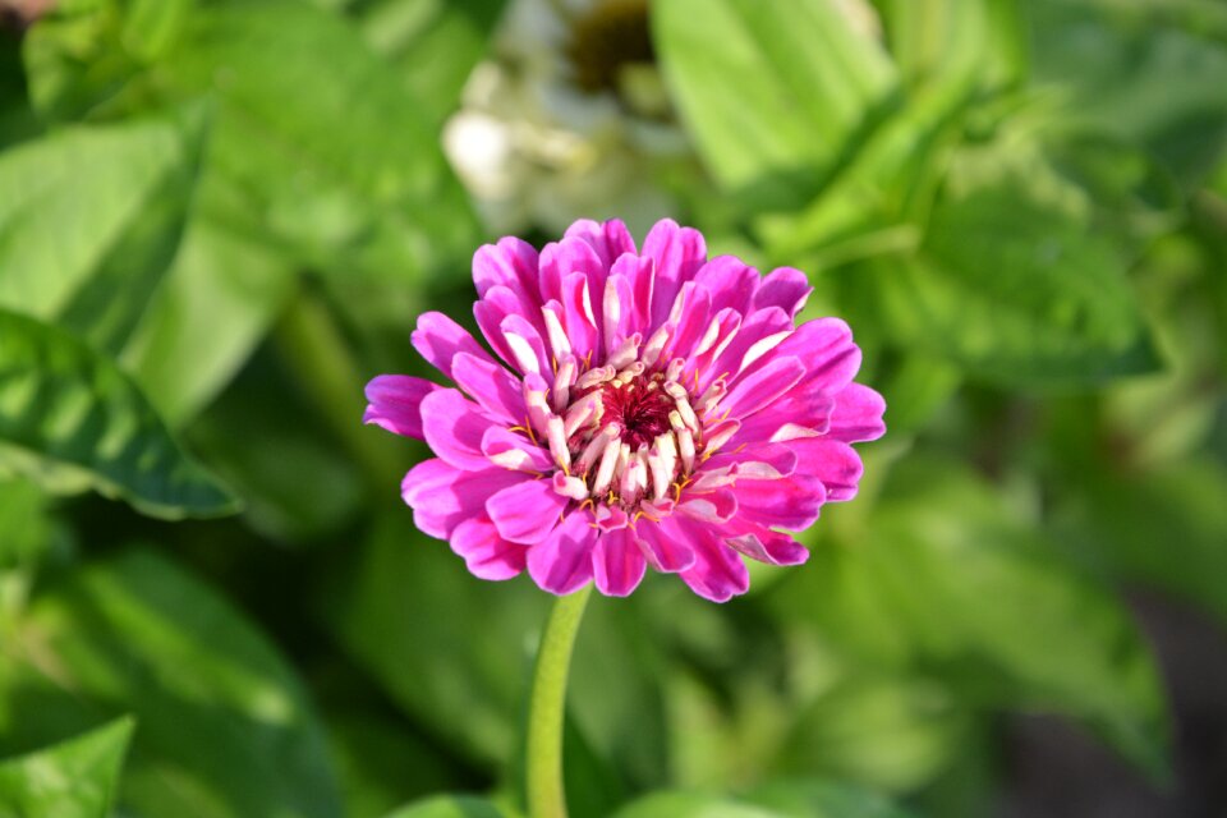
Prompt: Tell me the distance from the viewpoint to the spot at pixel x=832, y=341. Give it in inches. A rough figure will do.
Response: 10

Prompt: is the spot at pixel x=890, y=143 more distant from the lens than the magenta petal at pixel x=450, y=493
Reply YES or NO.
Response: YES.

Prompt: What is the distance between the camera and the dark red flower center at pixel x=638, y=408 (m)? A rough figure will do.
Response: 0.25

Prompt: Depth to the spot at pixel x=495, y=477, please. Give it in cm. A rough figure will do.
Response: 24

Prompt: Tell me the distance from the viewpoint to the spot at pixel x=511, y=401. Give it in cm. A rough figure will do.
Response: 24

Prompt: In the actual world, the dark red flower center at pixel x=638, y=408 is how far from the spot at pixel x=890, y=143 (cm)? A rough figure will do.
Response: 12

